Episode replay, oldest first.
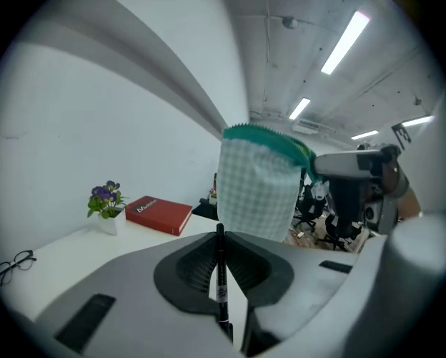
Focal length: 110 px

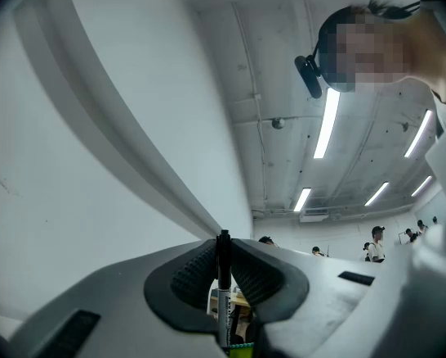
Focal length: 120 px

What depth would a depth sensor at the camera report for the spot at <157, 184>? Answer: 0.646 m
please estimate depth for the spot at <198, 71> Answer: 0.839 m
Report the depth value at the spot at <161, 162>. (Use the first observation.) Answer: 0.625 m
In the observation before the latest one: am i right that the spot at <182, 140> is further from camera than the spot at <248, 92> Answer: no
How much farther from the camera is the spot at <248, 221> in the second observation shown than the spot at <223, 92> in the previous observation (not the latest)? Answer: 2.421 m
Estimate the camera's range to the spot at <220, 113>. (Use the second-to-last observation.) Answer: 0.981 m
